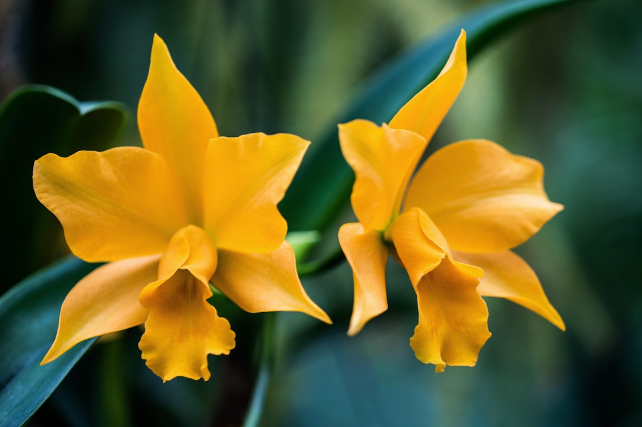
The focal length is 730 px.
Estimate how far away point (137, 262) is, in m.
0.223
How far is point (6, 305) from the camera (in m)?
0.230
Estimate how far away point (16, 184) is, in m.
0.266
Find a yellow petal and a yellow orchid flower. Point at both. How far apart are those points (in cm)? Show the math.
Yellow petal: at (175, 123), depth: about 21.6 cm
Yellow orchid flower: at (175, 228), depth: about 22.4 cm
Offset across the image: about 3.1 cm
Depth offset = 22.4 - 21.6 = 0.8 cm
Total distance = sqrt(offset across the image^2 + depth offset^2) = sqrt(3.1^2 + 0.8^2) = 3.2 cm
